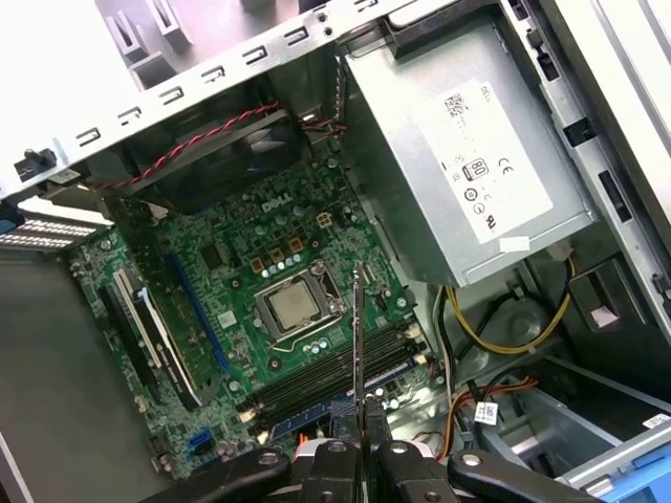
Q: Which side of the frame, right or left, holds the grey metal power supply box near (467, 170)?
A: right
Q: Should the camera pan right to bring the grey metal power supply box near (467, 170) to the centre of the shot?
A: yes
